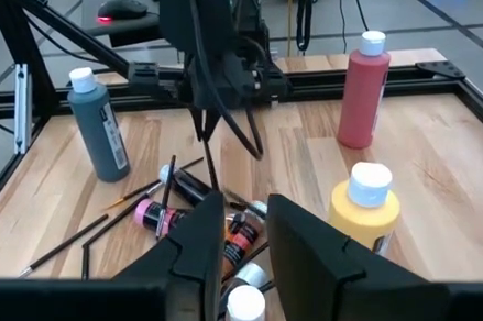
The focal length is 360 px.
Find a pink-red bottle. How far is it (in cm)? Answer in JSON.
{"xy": [370, 61], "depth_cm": 44.3}
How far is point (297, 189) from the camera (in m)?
0.469
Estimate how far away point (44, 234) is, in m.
0.447
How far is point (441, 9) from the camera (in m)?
3.196
